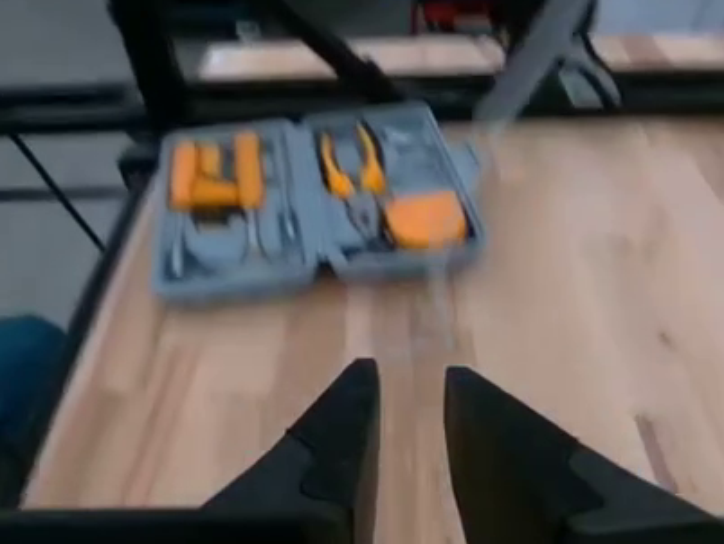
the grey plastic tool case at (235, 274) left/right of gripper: Left.
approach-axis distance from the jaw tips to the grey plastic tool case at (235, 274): 29.8cm.
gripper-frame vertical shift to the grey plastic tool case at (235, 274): Down: 8.2cm.
